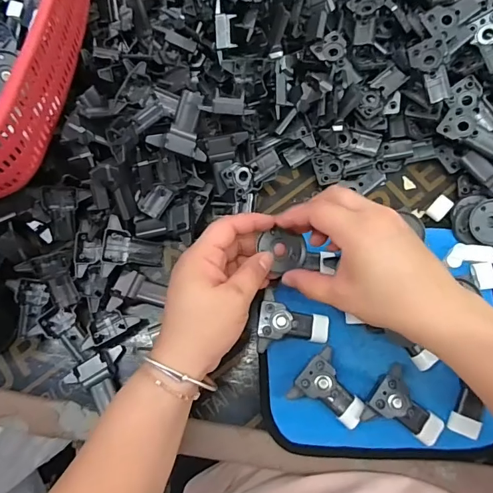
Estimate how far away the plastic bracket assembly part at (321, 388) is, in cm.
36.3
